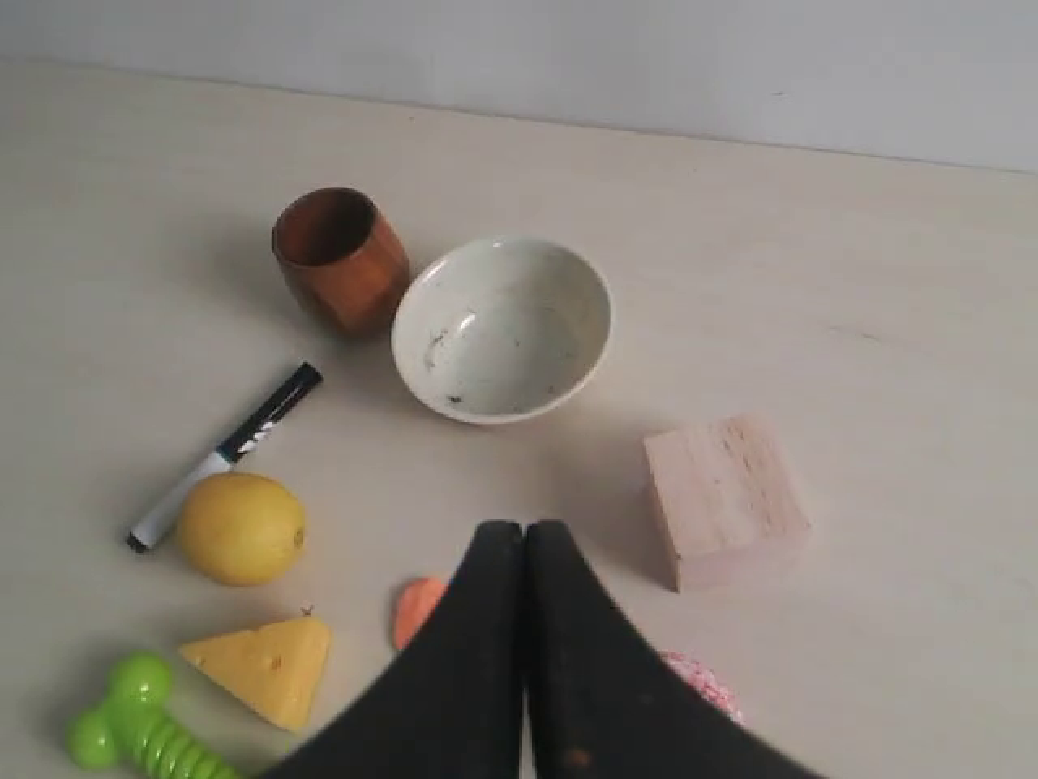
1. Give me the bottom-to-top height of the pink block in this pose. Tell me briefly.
I'd say 6.2cm.
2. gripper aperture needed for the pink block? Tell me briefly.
6.3cm wide.
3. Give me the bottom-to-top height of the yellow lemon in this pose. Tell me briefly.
Its top is 5.8cm up.
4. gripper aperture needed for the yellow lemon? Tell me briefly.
6.5cm
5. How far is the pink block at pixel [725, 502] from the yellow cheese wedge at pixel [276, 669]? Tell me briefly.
Approximately 23.0cm.
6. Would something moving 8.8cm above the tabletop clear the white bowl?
yes
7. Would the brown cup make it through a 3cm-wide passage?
no
